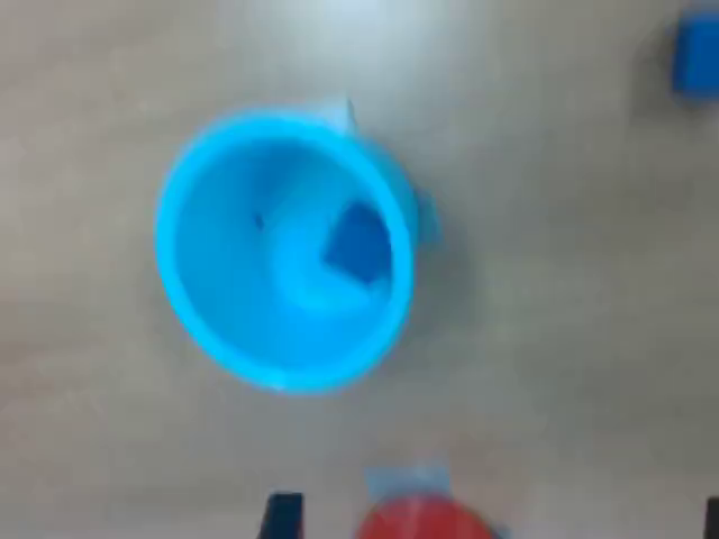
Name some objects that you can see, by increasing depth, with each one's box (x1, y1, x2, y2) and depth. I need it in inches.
blue cube: [673, 11, 719, 99], 9.8 in
light blue cup: [155, 115, 419, 393], 12.9 in

